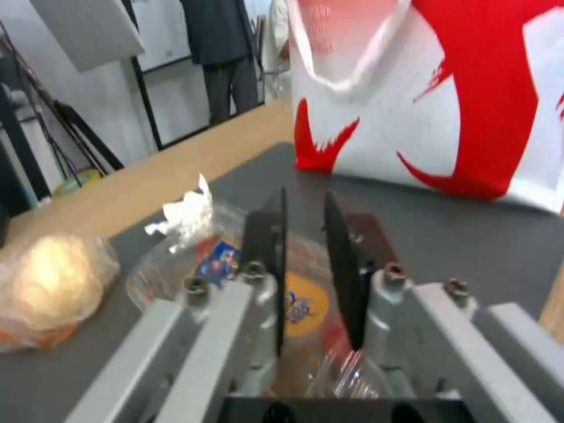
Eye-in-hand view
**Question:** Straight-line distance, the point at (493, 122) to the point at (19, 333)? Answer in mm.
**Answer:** Roughly 398 millimeters.

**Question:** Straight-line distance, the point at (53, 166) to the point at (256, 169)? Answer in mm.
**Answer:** Roughly 1428 millimeters.

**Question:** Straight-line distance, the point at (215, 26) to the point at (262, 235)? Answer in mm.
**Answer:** Roughly 1805 millimeters.

